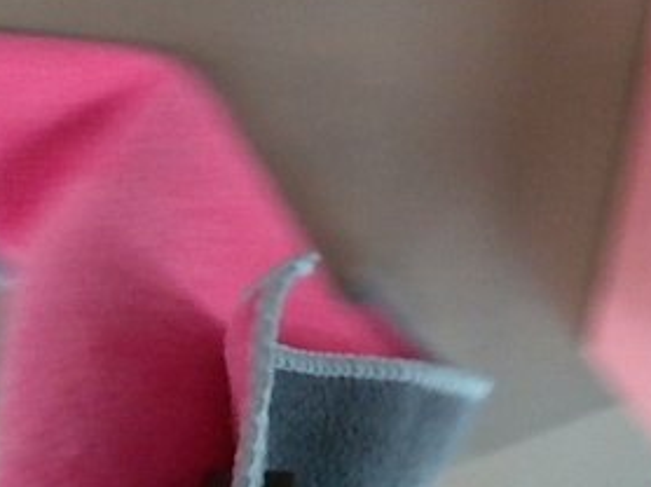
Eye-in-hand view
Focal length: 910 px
Between the surface at (108, 331) and the surface at (436, 76), the one that lies farther from the camera is the surface at (436, 76).
Of the surface at (200, 244) and the surface at (567, 101), the camera is farther from the surface at (567, 101).
Of the two, the surface at (111, 31) and the surface at (401, 62), the farther is the surface at (401, 62).
From the look of it, the surface at (352, 125) is 274 mm from the camera.
Straight-line distance, the surface at (401, 62) to the surface at (108, 331): 127 mm.
